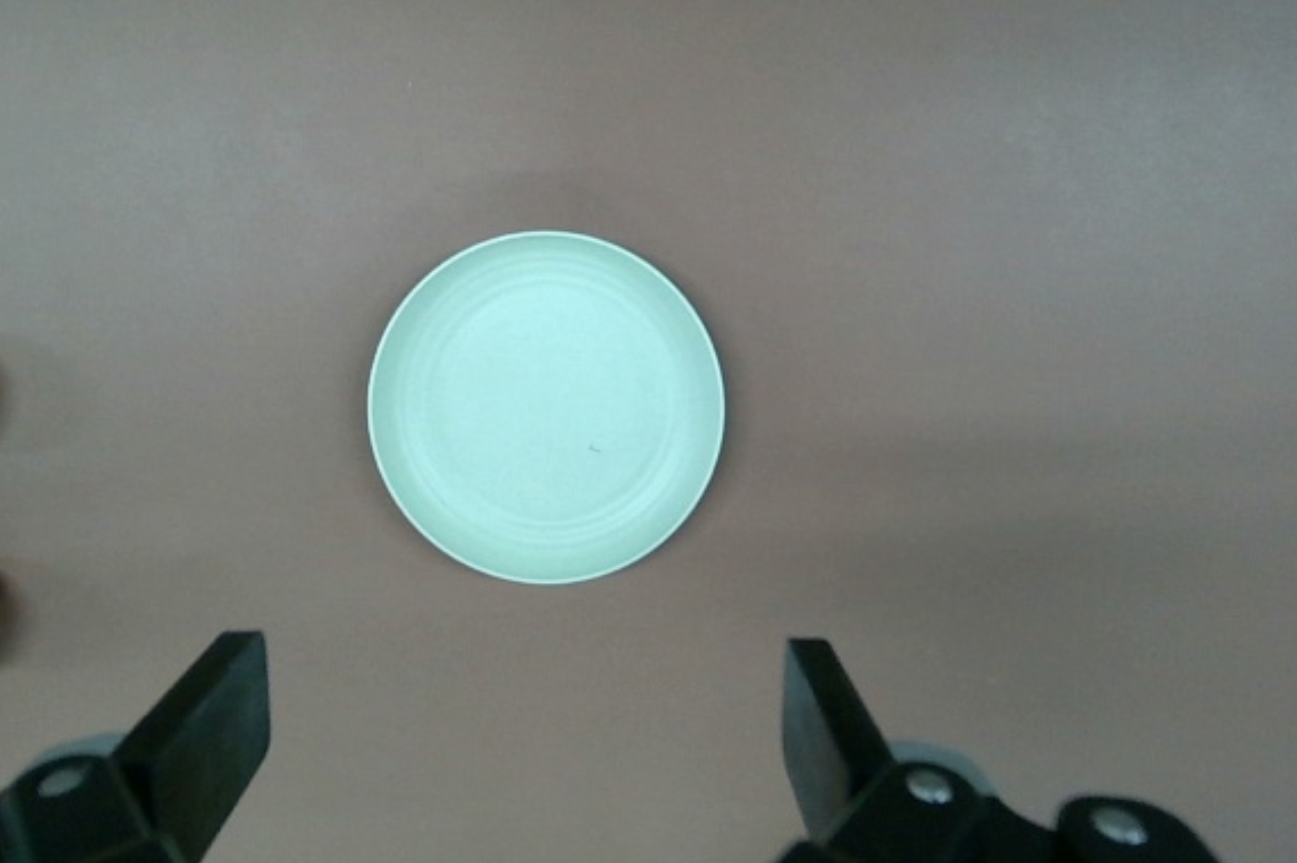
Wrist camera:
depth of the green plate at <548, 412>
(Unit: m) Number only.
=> 0.576
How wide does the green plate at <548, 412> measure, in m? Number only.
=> 0.227
